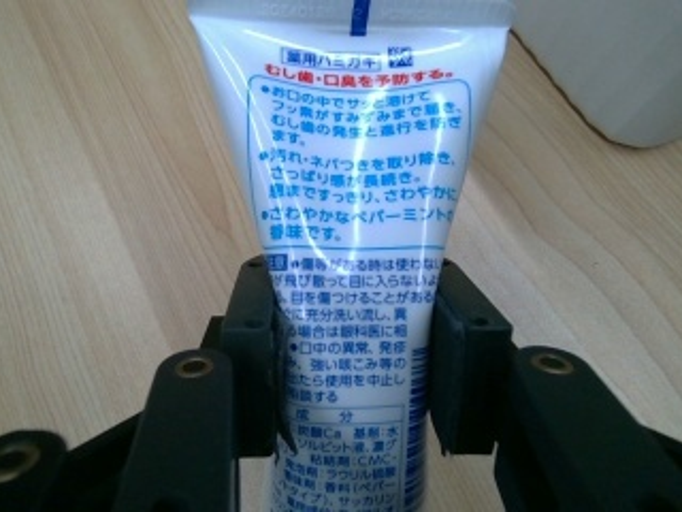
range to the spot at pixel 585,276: 0.182 m.
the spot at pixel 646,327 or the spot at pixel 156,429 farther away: The spot at pixel 646,327.
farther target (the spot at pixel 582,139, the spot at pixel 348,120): The spot at pixel 582,139.
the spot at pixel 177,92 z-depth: 0.202 m.
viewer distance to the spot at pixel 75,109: 0.199 m.
